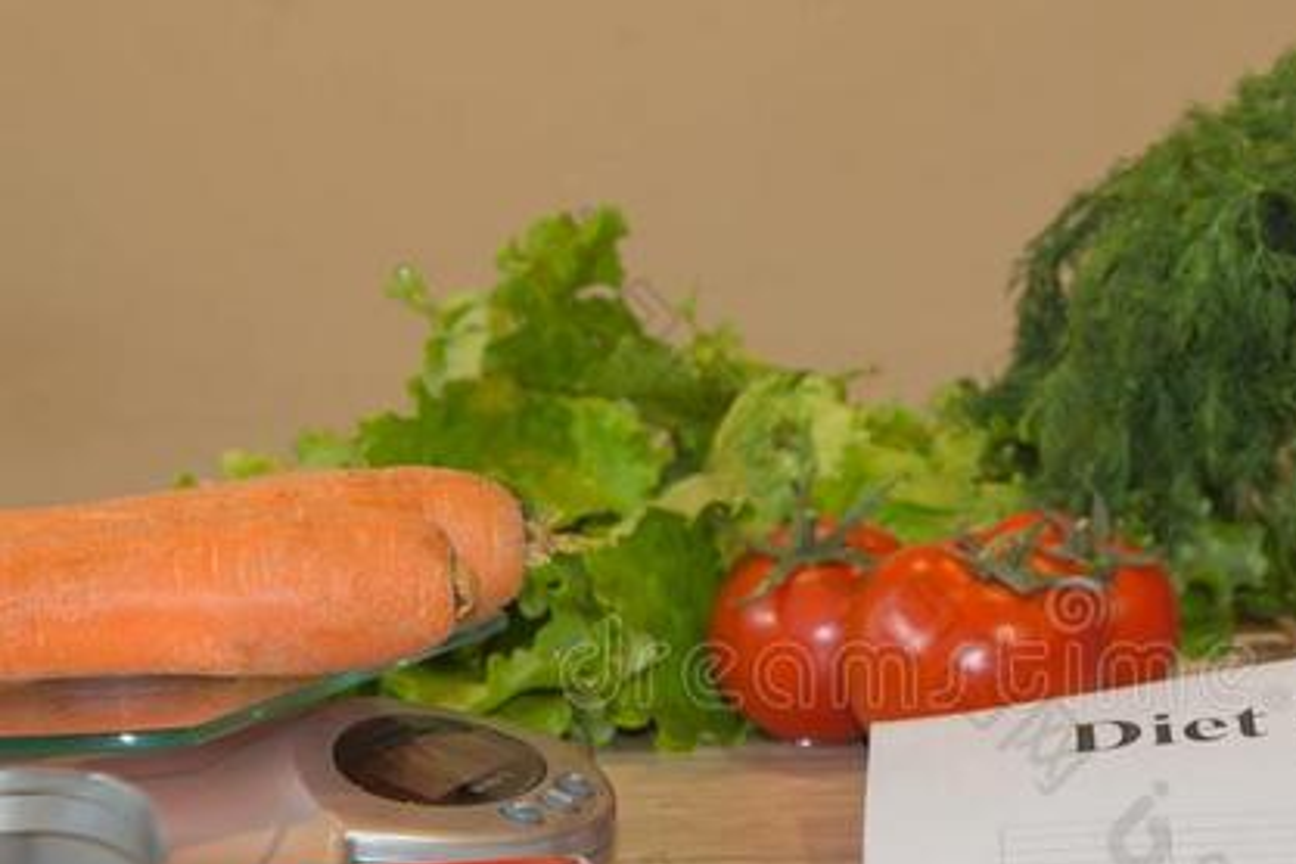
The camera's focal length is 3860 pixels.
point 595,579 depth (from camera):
37.8 in
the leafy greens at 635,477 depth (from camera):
40.3 in
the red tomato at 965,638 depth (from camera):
37.0 in
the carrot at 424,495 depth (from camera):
33.8 in
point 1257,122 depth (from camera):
39.6 in
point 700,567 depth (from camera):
38.8 in
